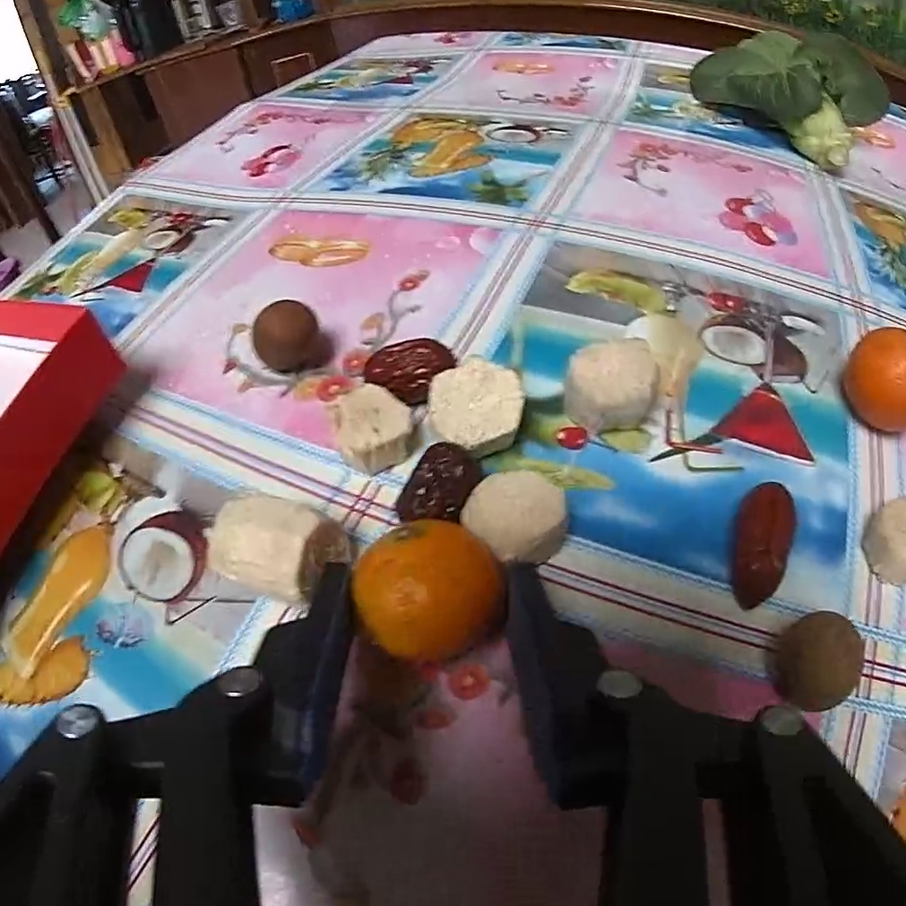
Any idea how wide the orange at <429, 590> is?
0.030 m

